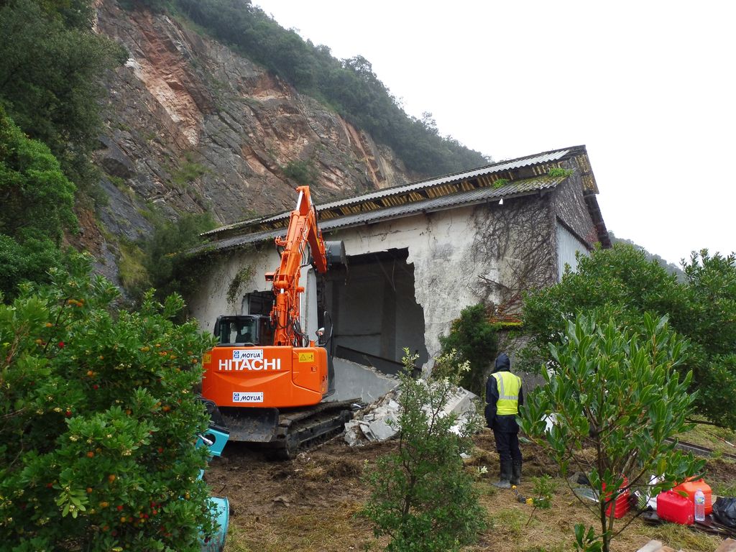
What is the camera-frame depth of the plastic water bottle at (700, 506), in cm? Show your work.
Edges: (699, 490), (699, 522)
Actual size parallel to the image plane ≈ 29.9 cm
Apparent size = 522 - 490 = 32 px
Focal length ≈ 530 px
Distance from the camera = focal length · actual size / apparent size = 530 · 29.9 / 32 = 495.2 cm
